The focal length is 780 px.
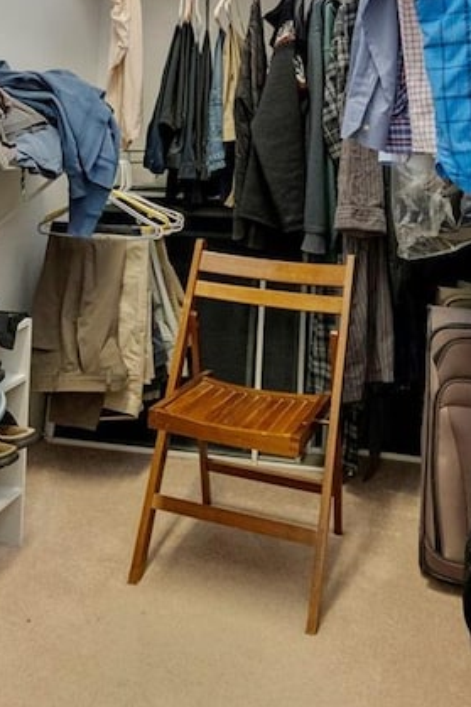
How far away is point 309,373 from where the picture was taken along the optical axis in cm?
285

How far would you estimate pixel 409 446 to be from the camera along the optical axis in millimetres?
3024

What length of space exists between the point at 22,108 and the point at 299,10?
4.13 ft

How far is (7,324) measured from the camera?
1966 millimetres

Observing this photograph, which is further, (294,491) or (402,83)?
(294,491)

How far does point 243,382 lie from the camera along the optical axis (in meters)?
2.87

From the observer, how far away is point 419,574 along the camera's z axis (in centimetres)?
228

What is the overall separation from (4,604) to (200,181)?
1583mm

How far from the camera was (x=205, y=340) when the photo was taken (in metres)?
2.90

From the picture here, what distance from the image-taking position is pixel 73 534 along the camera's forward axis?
228 centimetres

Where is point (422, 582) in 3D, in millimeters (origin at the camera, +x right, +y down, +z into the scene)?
(470, 576, 2239)

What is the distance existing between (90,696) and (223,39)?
2.20 metres

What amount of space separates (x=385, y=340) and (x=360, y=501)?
0.53 meters

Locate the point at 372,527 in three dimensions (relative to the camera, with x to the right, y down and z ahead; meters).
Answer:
(0.39, 0.50, 2.55)

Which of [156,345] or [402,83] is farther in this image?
[156,345]

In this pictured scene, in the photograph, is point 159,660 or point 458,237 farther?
point 458,237

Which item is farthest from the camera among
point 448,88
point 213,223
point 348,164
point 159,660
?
point 213,223

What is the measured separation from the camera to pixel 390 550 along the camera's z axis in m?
2.41

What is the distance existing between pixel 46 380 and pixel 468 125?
1628 millimetres

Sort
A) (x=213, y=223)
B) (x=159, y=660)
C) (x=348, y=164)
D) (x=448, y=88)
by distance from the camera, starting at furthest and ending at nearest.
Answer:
(x=213, y=223)
(x=348, y=164)
(x=159, y=660)
(x=448, y=88)

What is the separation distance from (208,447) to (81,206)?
1.00m

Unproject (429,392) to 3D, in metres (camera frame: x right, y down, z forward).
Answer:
(0.51, 0.09, 2.26)

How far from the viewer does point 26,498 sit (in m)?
2.36
